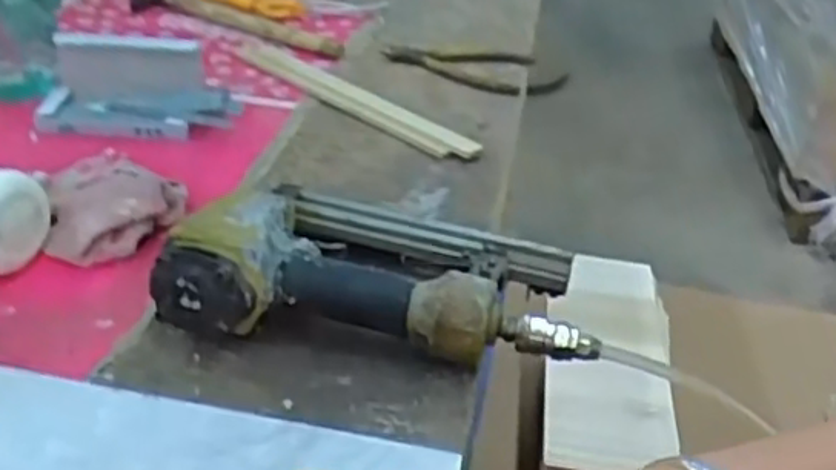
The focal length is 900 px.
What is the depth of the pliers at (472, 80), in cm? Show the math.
Edges: (382, 53), (569, 74)
Actual span across the line of sight ≈ 18.9 cm
Span in the image = √((569 − 382)² + (74 − 53)²) = 188 px
Distance = focal length × actual span ÷ span in the image = 900 × 18.9 ÷ 188 = 90.5 cm
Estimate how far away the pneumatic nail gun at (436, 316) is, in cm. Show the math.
Edges: (151, 290), (598, 341)
Actual span across the line of sight ≈ 28.3 cm
Span in the image = √((598 − 151)² + (341 − 290)²) = 450 px
Distance = focal length × actual span ÷ span in the image = 900 × 28.3 ÷ 450 = 56.6 cm
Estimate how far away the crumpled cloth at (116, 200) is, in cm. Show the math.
Edges: (47, 193), (188, 193)
Actual span across the line of sight ≈ 9.7 cm
Span in the image = 188 − 47 = 141 px
Distance = focal length × actual span ÷ span in the image = 900 × 9.7 ÷ 141 = 61.9 cm
